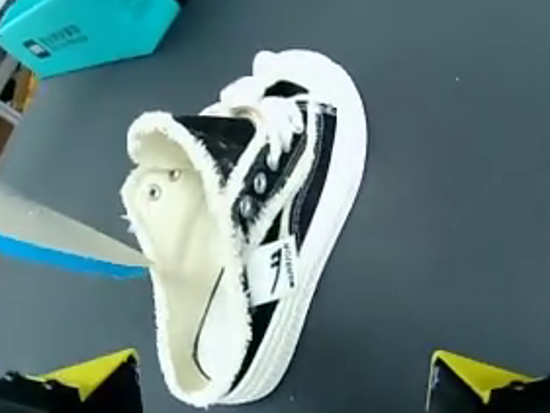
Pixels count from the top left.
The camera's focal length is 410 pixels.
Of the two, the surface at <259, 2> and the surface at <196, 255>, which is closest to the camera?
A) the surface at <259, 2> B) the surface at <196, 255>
B)
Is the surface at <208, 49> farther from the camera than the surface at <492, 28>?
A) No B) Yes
B)
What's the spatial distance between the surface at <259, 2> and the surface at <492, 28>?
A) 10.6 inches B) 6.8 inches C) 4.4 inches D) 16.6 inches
A)
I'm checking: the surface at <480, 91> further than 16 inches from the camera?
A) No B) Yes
A)
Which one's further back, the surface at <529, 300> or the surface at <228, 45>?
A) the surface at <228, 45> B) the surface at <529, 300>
A)
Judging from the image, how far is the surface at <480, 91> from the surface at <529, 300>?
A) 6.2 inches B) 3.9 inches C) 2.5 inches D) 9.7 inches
A)
